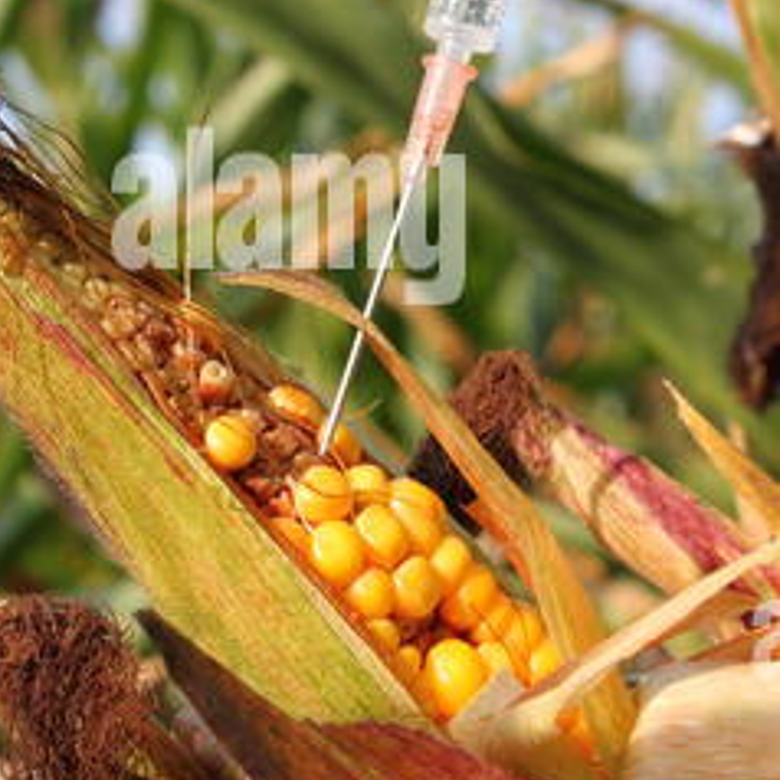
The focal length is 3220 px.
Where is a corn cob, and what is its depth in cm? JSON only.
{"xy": [391, 562], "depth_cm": 41.1}
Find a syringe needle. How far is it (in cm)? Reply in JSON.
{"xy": [371, 303], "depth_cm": 41.0}
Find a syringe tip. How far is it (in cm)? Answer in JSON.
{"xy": [437, 109], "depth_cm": 44.5}
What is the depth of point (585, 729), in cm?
40.7
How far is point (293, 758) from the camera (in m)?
0.370
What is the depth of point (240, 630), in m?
0.390
